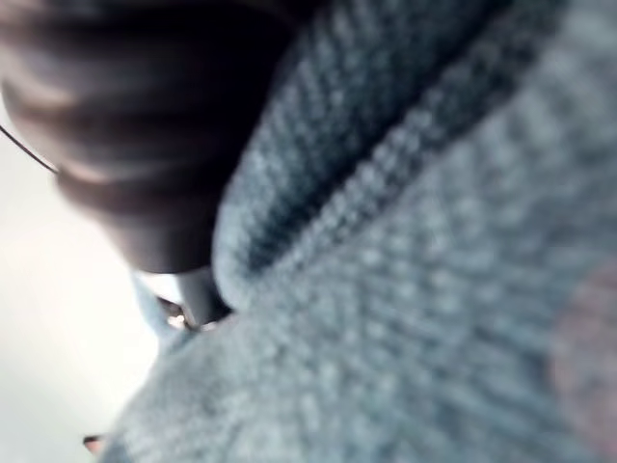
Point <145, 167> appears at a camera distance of 6.3 cm.
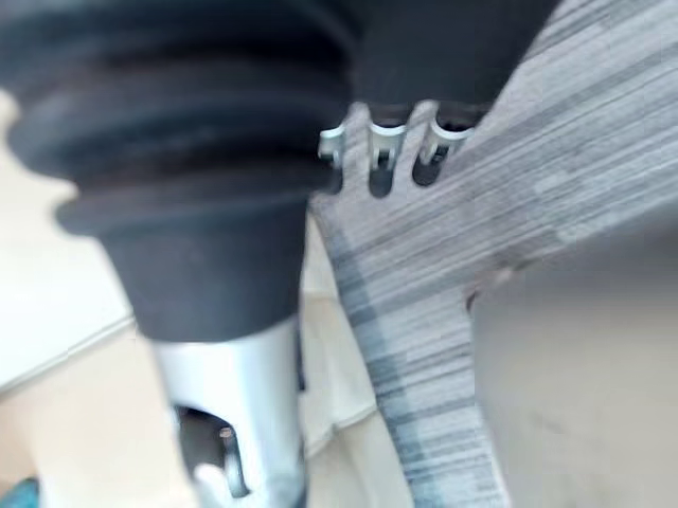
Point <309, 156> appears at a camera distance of 5.9 cm.
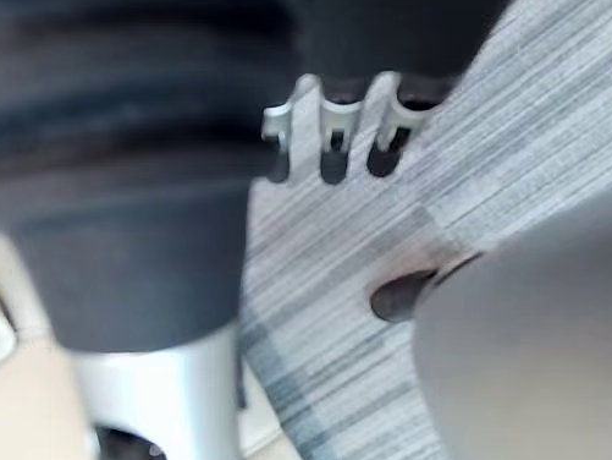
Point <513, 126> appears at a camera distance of 55.1 cm.
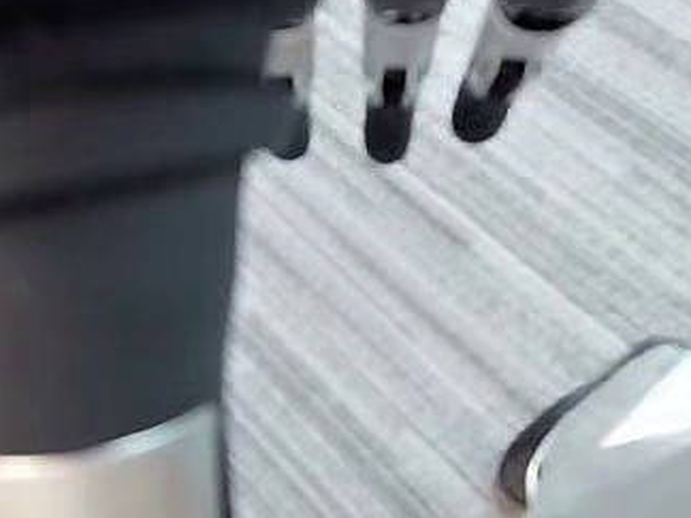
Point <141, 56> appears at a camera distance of 4.7 cm.
